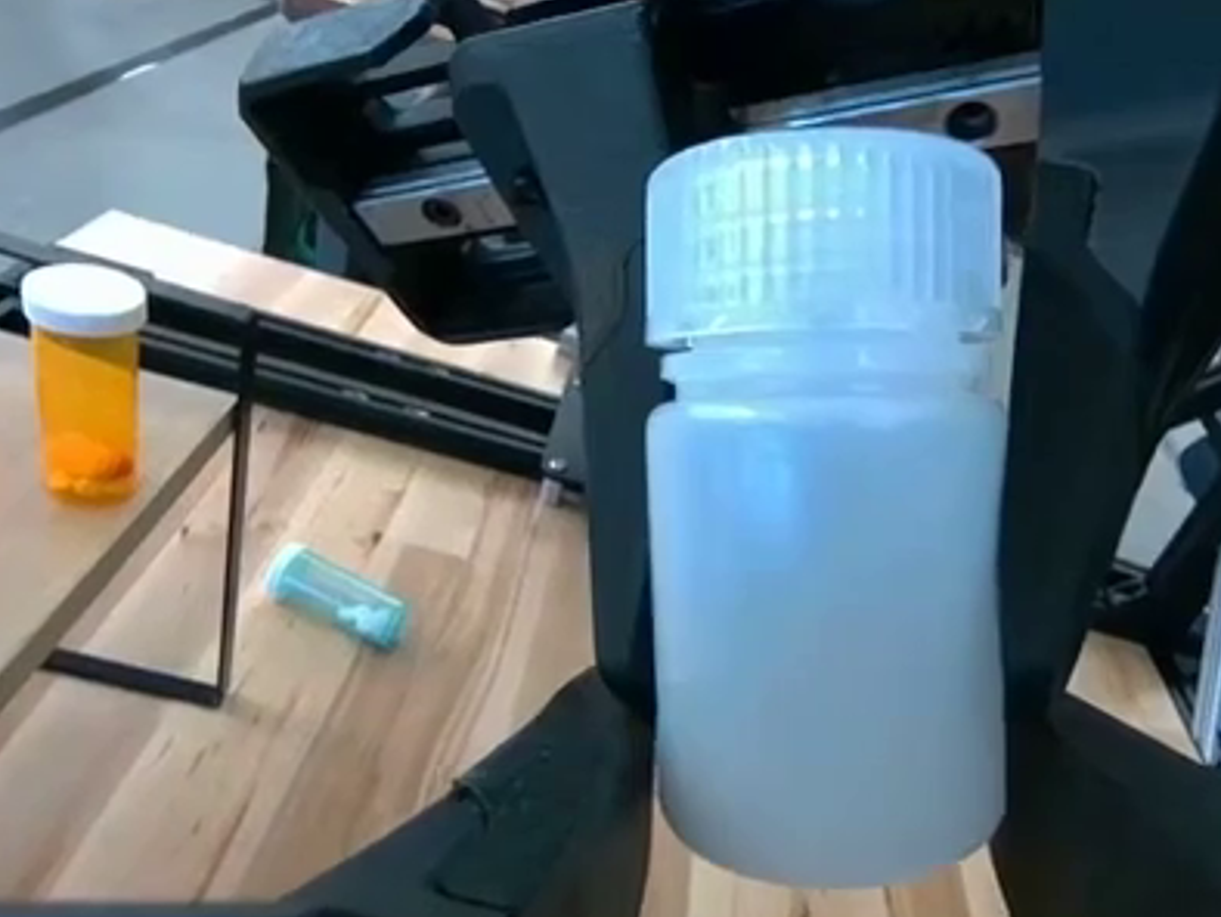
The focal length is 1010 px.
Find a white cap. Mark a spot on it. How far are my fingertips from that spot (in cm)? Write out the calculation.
Where the fingertips would meet: at (833, 713), depth ≈ 11.0 cm
White cap: at (819, 230), depth ≈ 8.2 cm
Ahead = object depth - fingertip depth = 8.2 - 11.0 = -2.8 cm
Right of the fingertips ≈ -0.4 cm
Down from the fingertips ≈ -4.4 cm
Straight-line distance = sqrt(ahead^2 + right^2 + down^2) = sqrt((-2.8)^2 + (-0.4)^2 + (-4.4)^2) = 5.2 cm
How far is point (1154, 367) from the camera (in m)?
0.098
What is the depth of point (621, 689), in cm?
9.7
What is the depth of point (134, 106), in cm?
287.0
